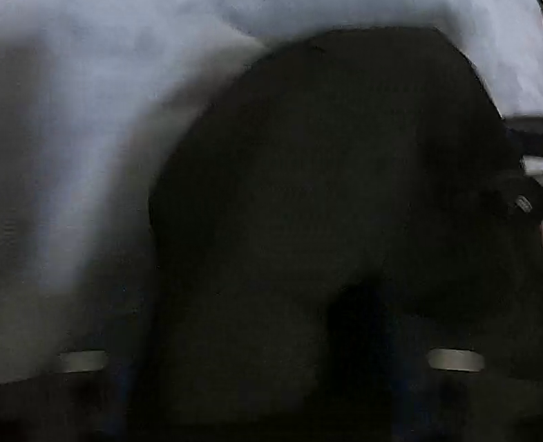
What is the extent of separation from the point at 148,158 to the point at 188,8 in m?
0.07

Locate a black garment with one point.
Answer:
(337, 178)

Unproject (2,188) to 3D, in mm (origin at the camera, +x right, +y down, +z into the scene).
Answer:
(-72, -6, 97)

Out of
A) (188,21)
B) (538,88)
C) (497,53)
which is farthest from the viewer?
(538,88)

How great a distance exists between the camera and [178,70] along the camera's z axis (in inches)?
5.46

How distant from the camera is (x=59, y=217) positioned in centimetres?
10.6

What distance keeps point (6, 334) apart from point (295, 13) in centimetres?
17.5

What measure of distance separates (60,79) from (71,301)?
0.210 ft

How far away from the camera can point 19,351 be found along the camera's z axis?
0.304 feet

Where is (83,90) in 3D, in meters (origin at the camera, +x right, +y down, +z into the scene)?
(-0.057, -0.038, 0.115)

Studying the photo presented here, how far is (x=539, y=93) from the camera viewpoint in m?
0.37

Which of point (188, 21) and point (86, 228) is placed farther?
point (188, 21)

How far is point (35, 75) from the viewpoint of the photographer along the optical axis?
0.10m

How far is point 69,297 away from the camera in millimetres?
103

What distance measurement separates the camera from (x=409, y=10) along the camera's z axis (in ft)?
0.79

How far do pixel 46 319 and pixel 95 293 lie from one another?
0.02 m

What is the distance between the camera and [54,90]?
0.357ft

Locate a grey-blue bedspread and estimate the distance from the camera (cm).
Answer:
[4,25], 9.9 cm

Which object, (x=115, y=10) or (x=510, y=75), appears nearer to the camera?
(x=115, y=10)
